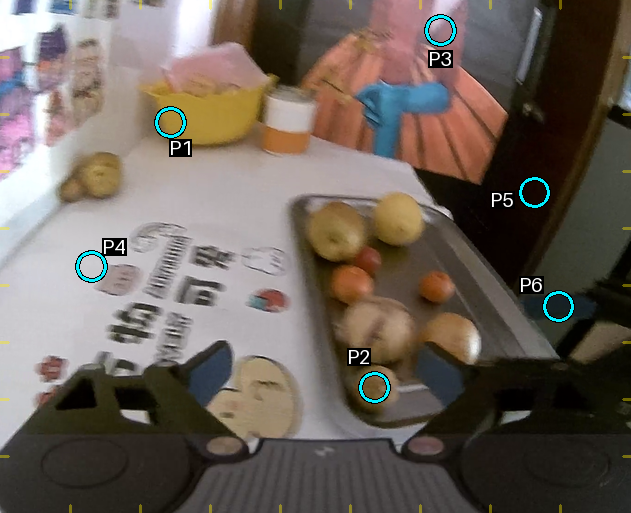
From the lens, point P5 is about 84.6 centimeters away.
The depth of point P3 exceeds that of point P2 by 50.6 centimeters.
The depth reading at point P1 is 47.0 centimeters.
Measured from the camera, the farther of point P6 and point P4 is point P4.
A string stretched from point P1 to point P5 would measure 94.6 centimeters.
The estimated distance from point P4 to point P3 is 89.9 centimeters.
